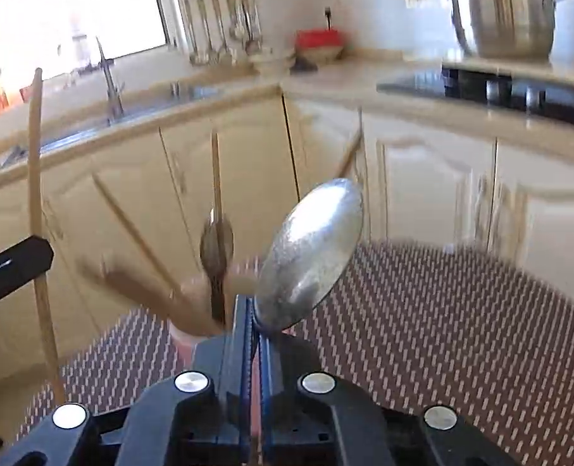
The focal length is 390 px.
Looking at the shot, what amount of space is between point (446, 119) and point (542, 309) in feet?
1.64

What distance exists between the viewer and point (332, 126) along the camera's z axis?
1095 mm

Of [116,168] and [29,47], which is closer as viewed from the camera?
[116,168]

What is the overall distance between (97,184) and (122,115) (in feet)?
1.42

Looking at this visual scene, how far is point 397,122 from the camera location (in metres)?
0.85

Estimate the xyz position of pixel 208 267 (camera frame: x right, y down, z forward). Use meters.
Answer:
(-0.058, 0.026, 0.284)

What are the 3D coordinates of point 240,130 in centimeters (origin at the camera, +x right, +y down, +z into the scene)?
(-15.0, -33.7, 124.7)

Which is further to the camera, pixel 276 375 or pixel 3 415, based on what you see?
pixel 3 415

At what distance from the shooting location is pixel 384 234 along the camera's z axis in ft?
3.55

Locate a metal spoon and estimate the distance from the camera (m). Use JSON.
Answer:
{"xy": [309, 255], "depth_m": 0.097}

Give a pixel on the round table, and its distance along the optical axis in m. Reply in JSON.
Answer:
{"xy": [474, 356], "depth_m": 0.310}

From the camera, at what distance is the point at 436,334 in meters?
0.34

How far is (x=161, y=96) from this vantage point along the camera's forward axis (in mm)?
1570

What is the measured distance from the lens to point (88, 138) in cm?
102.4

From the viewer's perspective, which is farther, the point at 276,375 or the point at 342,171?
the point at 342,171

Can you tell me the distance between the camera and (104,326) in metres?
1.26

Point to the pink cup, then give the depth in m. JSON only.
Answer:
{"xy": [203, 298], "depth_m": 0.284}

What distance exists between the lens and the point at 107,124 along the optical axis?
1262mm

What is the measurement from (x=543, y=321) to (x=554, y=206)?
352mm

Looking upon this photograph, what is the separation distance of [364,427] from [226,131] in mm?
1231
